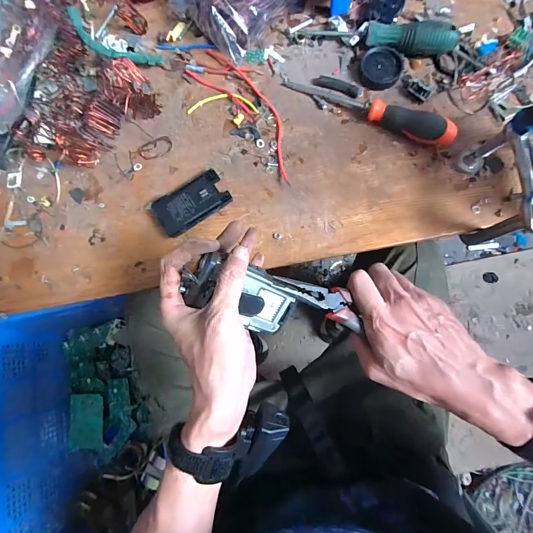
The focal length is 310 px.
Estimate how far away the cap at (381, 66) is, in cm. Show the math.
Opposite edges: (358, 69), (403, 68)
Real size parallel to the image plane ≈ 5.7 cm
Size in pixels = √((403 - 358)² + (69 - 68)²) = 45 px
Distance from the camera = focal length × real size / size in pixels = 310 × 5.7 / 45 = 39.3 cm
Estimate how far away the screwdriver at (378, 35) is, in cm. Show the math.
Opposite edges: (296, 36), (460, 36)
Real size parallel to the image plane ≈ 20.6 cm
Size in pixels = 460 - 296 = 164 px
Distance from the camera = focal length × real size / size in pixels = 310 × 20.6 / 164 = 38.9 cm
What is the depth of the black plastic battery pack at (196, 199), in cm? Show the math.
Opposite edges: (153, 218), (219, 177)
Real size parallel to the image plane ≈ 9.6 cm
Size in pixels = √((219 - 153)² + (218 - 177)²) = 78 px
Distance from the camera = focal length × real size / size in pixels = 310 × 9.6 / 78 = 38.2 cm
